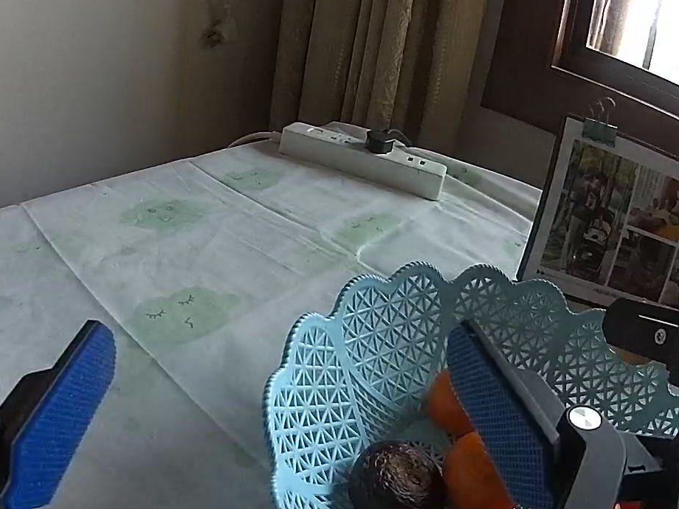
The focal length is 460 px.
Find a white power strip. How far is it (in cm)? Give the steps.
Position in the image: (402, 170)
Edges: (283, 131), (443, 181)
Size in pixels = sqrt((443 - 283)^2 + (181 - 131)^2) = 168 px
Physical size ≈ 18.5 cm
Depth = focal length * physical size / size in pixels = 460 * 18.5 / 168 = 50.7 cm
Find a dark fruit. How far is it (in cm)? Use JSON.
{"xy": [394, 483], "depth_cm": 13.9}
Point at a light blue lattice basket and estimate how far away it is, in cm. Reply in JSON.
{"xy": [357, 370], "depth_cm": 19.5}
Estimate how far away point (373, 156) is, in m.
0.476
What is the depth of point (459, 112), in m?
0.758
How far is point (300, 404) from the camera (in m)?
0.162
